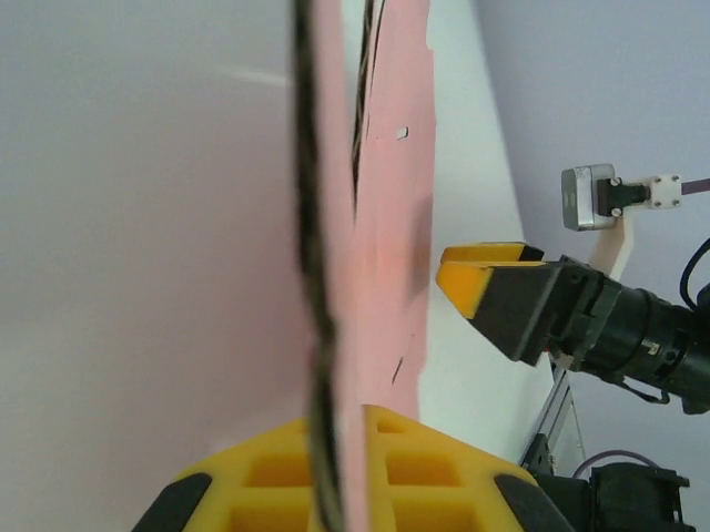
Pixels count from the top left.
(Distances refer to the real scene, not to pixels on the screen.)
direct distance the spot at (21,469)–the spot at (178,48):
7.9 inches.
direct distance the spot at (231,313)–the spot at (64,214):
3.5 inches.
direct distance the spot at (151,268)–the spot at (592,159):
26.3 inches.
